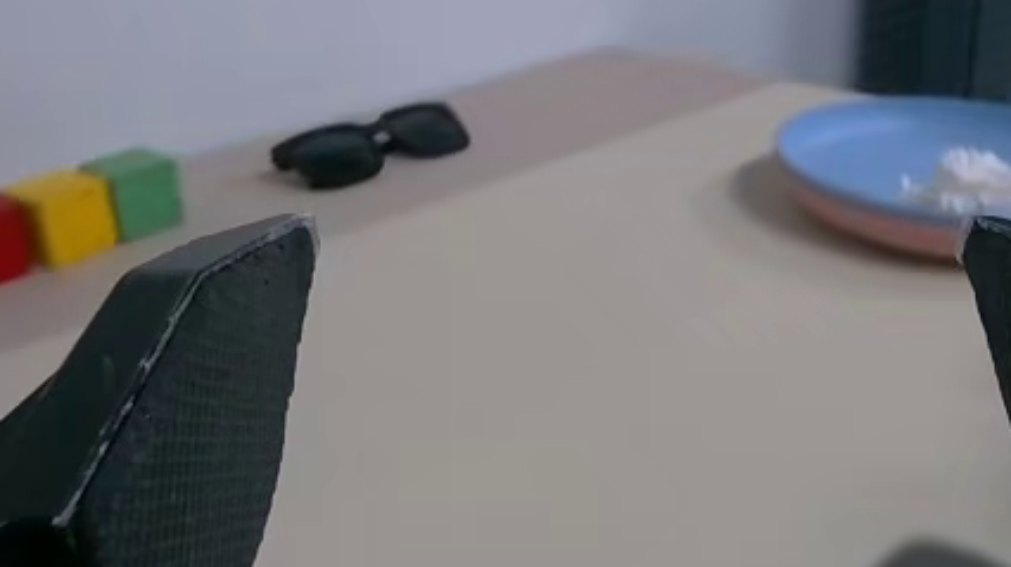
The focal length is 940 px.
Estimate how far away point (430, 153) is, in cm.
63.7
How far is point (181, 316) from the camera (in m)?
0.072
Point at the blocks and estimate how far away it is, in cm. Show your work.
Location: (48, 217)
Edge pixels: (51, 175), (84, 258)
Apparent size = sqrt((84 - 51)^2 + (258 - 175)^2) = 89 px
True size: about 5.0 cm
Distance = focal length * true size / apparent size = 940 * 5.0 / 89 = 52.8 cm
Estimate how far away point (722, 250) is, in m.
0.482
